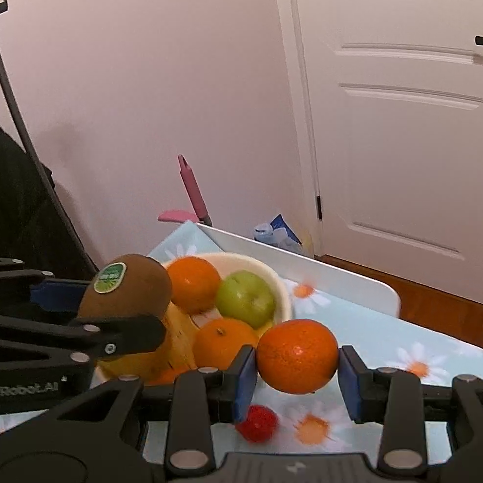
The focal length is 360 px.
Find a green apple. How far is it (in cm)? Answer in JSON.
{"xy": [244, 296], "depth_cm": 32.2}
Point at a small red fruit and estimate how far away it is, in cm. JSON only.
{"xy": [261, 422], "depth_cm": 25.0}
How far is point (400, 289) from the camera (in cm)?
143.7
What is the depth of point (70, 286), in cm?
17.8
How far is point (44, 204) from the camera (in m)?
0.548
